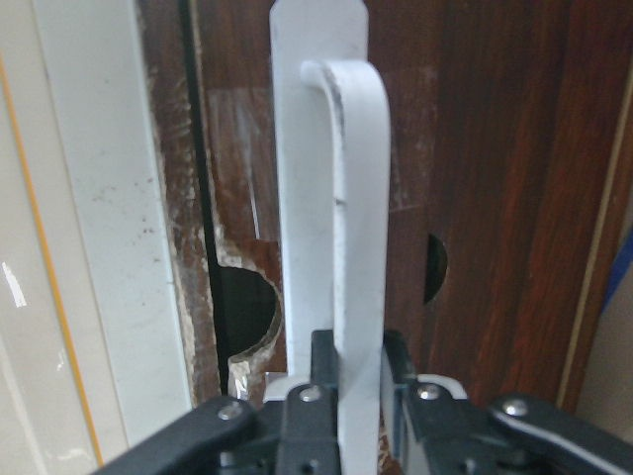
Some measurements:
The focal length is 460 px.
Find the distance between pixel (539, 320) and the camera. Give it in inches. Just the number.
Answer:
9.0
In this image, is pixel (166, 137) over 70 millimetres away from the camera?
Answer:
Yep
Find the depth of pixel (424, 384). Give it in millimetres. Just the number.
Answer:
114
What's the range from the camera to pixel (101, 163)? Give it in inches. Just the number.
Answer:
5.9
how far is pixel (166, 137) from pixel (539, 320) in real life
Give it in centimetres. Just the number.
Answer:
19.1
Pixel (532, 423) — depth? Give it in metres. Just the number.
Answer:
0.097
